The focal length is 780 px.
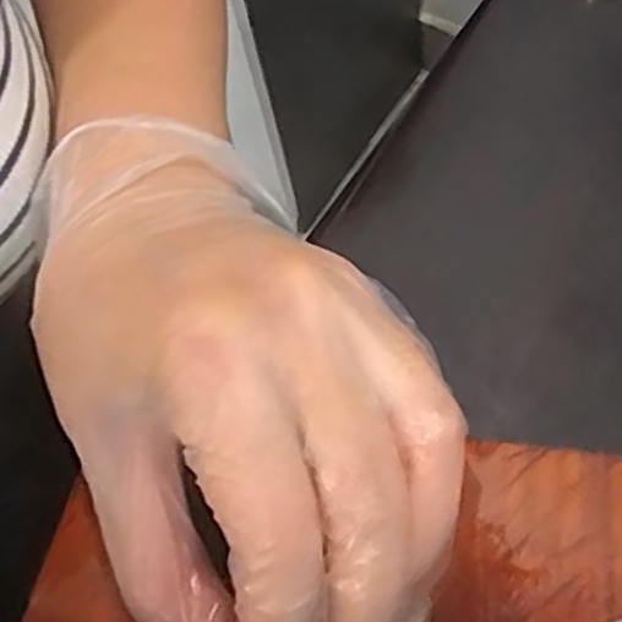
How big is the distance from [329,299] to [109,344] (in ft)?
0.165

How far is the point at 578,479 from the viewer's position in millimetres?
203

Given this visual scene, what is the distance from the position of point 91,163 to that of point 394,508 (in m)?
0.133

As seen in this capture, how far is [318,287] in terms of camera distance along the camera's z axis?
0.178m

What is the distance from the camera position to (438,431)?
172 millimetres

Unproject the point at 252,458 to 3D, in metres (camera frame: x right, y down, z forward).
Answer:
(-0.010, 0.028, 0.163)

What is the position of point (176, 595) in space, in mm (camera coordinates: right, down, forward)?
(-26, 59, 183)

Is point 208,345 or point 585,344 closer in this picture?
point 208,345

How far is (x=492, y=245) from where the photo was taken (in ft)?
0.883

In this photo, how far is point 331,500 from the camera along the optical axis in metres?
0.165

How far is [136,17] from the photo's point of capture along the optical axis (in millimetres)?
283

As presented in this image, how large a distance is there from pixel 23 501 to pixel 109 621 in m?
0.150

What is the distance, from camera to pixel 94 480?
0.645ft

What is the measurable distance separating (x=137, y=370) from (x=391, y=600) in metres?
0.073

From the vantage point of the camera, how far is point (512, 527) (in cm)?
20.2

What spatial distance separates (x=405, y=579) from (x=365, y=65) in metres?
1.143

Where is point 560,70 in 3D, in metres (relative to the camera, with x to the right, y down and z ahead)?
(0.103, -0.100, 0.302)

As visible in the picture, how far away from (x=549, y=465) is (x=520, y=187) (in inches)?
4.46

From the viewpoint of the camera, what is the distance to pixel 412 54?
47.76 inches
